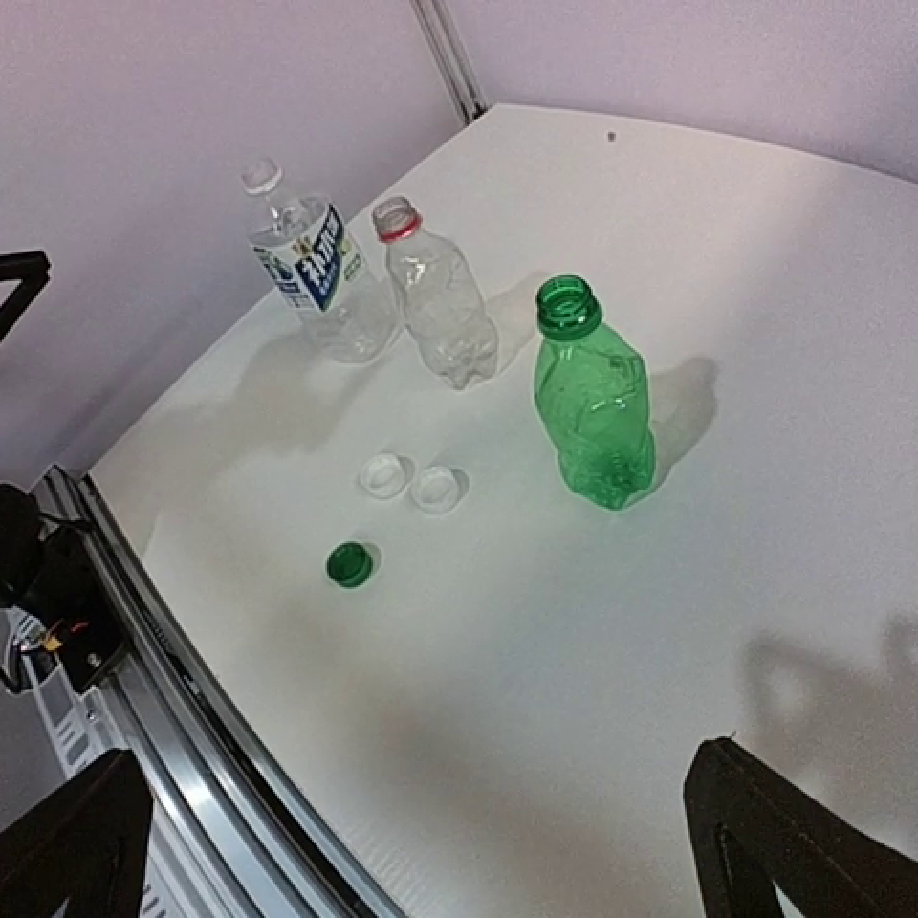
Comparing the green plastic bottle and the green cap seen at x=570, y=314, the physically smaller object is the green cap.
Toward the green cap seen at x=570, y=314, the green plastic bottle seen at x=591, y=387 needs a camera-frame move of 16 mm left, 32 mm up and 22 mm back.
